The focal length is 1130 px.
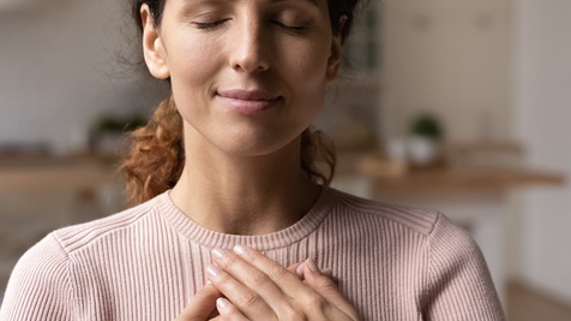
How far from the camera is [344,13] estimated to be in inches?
39.9

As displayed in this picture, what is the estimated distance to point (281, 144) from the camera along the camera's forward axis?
0.94m

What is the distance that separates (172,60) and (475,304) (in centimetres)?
34

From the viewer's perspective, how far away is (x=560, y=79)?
6.81m

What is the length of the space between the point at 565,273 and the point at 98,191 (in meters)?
3.08

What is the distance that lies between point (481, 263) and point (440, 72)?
6.41 meters

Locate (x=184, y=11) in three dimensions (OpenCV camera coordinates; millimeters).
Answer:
(-83, -122, 921)

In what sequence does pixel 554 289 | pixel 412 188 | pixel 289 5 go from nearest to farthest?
pixel 289 5 → pixel 412 188 → pixel 554 289

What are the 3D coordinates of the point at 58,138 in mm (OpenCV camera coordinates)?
(-1462, -139, 7222)

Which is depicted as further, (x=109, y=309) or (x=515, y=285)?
(x=515, y=285)

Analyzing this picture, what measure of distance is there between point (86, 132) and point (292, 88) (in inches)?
243

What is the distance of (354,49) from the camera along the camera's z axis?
23.4 ft

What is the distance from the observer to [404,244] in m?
1.02

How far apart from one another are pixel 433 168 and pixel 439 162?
7 cm

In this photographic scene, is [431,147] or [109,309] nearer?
[109,309]

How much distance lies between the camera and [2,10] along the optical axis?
711 cm

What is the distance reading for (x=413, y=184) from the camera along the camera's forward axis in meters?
4.63

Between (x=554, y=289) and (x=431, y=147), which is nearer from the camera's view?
(x=431, y=147)

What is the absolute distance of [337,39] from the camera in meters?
1.00

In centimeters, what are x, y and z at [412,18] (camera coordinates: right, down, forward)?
(81, -91, 728)

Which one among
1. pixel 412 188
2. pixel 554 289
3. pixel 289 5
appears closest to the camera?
pixel 289 5

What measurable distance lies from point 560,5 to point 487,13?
0.74 meters

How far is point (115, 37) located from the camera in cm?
541
